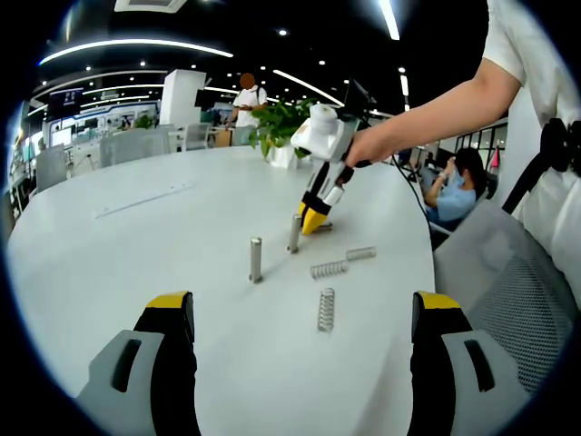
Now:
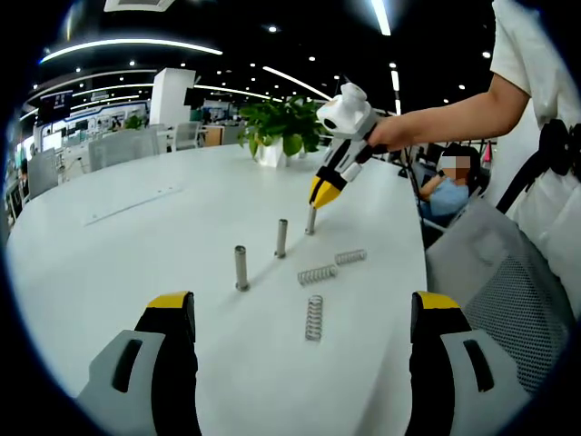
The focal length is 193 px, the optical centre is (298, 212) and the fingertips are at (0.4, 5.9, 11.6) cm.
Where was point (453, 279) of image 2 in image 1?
[460, 278]
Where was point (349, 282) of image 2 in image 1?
[359, 277]
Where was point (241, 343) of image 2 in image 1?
[252, 335]
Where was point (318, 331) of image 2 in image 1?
[330, 322]
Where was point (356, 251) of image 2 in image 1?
[367, 248]
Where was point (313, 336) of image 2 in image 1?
[325, 327]
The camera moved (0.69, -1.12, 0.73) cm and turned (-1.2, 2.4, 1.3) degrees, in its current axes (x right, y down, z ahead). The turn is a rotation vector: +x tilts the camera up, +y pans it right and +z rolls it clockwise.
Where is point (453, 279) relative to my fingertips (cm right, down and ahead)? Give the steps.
In image 1: (460, 278)
Lens distortion: too large to triangulate
Depth ≈ 21.5 cm
Right of the camera ≈ 24.2 cm
Down from the camera ≈ 10.4 cm
From the fingertips = (right, down, depth) - fingertips = (24.2, 10.4, 21.5) - (0.4, 5.9, 11.6) = (23.8, 4.5, 9.9) cm
Between the fingers? no
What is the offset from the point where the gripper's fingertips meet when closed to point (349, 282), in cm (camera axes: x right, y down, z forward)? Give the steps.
In image 1: (359, 277)
Lens distortion: too large to triangulate
Depth ≈ 24.5 cm
Right of the camera ≈ 6.9 cm
Down from the camera ≈ 9.5 cm
From the fingertips = (right, down, depth) - fingertips = (6.9, 9.5, 24.5) - (0.4, 5.9, 11.6) = (6.5, 3.6, 12.9) cm
Between the fingers? no
